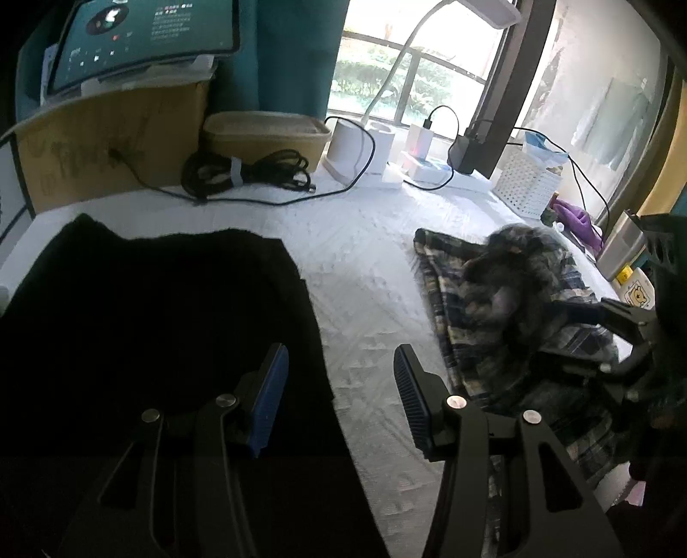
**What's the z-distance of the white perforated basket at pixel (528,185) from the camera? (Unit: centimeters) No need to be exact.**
38

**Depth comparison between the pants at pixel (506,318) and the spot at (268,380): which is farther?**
pants at pixel (506,318)

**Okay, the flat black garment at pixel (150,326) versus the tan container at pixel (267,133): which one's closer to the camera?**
flat black garment

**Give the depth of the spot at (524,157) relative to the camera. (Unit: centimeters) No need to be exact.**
37

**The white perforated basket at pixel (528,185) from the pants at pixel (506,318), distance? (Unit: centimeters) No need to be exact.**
38

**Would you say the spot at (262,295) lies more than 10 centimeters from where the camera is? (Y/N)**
Y

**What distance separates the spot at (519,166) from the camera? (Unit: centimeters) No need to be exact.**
39

